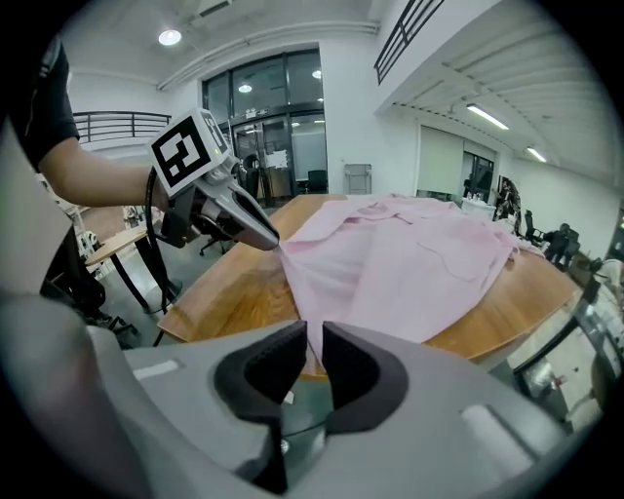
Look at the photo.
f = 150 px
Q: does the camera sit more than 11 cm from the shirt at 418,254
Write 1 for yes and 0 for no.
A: 1
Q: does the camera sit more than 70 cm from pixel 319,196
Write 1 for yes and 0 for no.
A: 1
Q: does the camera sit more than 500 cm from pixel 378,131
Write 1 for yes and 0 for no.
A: 0
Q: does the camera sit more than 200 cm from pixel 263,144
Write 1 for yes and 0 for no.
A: 1
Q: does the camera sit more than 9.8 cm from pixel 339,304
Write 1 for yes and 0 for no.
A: 1
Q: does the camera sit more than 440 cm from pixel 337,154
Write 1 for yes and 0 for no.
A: 0
